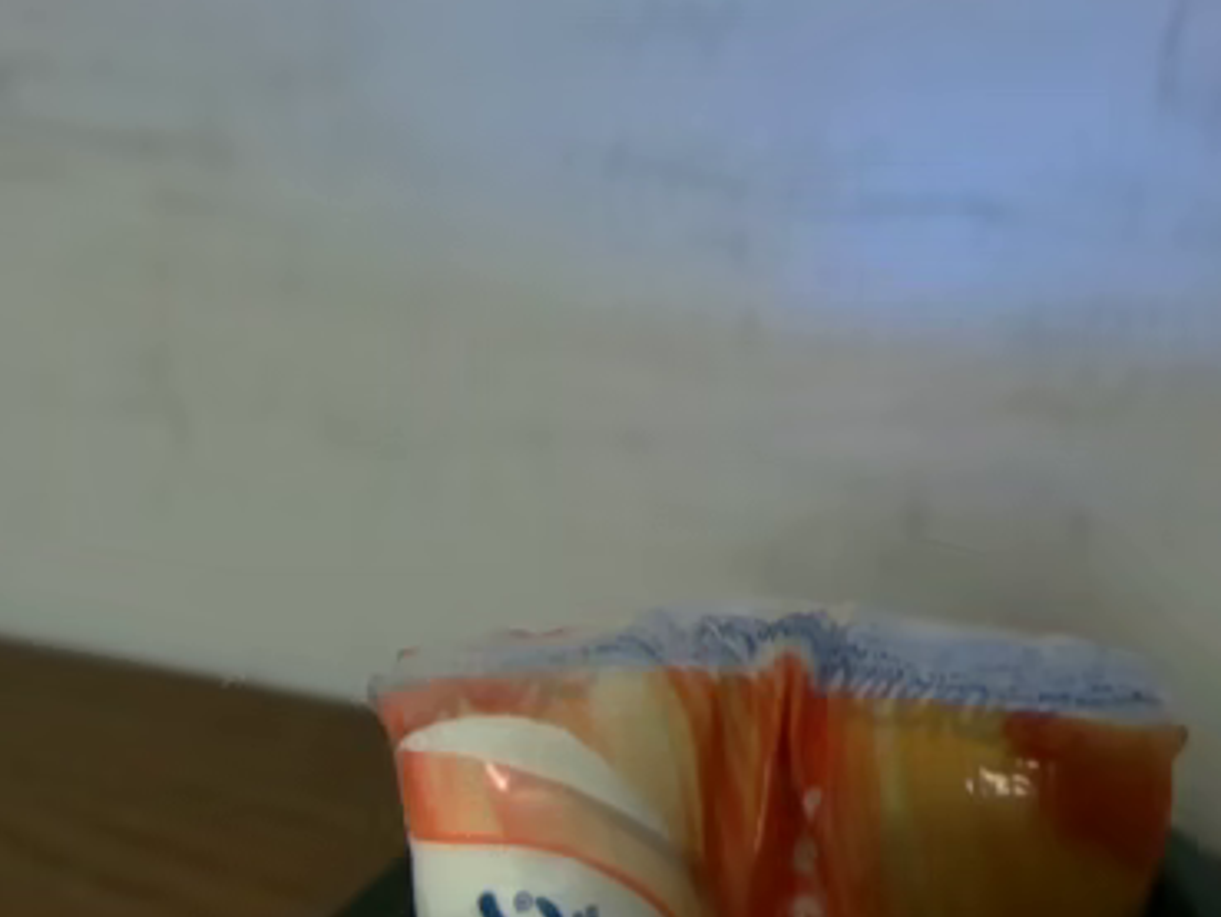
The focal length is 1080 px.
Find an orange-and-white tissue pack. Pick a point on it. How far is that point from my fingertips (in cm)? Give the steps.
Where the fingertips would meet: at (762, 890), depth: about 9.5 cm
Orange-and-white tissue pack: at (785, 825), depth: about 7.3 cm
Ahead = object depth - fingertip depth = 7.3 - 9.5 = -2.2 cm
Right of the fingertips: about 0.2 cm
Down from the fingertips: about -1.2 cm
Total distance = sqrt(ahead^2 + right^2 + down^2) = sqrt((-2.2)^2 + 0.2^2 + (-1.2)^2) = 2.5 cm
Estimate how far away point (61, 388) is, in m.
0.242
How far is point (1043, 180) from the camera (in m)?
0.163
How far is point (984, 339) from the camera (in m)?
0.181
